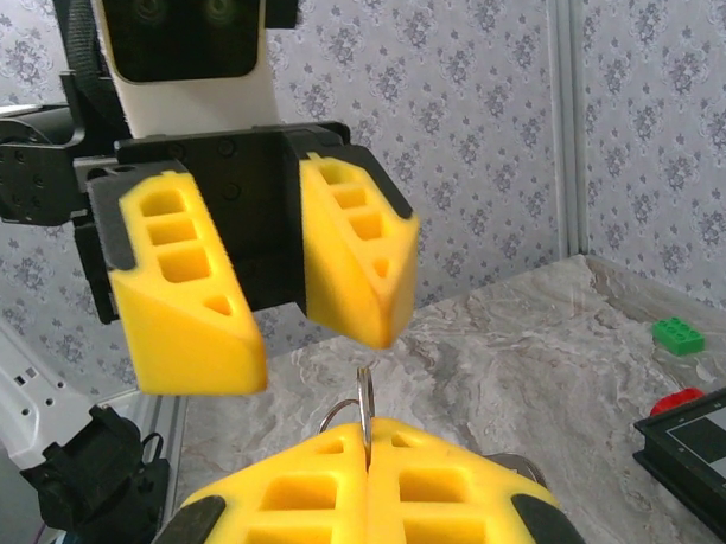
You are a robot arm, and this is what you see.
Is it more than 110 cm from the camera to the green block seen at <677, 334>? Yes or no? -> no
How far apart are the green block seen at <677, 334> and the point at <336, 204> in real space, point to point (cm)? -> 57.7 cm
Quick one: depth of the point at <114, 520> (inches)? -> 16.9 in
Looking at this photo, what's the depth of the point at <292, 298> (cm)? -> 18.4 cm
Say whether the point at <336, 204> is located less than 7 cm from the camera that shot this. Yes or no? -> no
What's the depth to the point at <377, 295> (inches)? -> 4.4 in
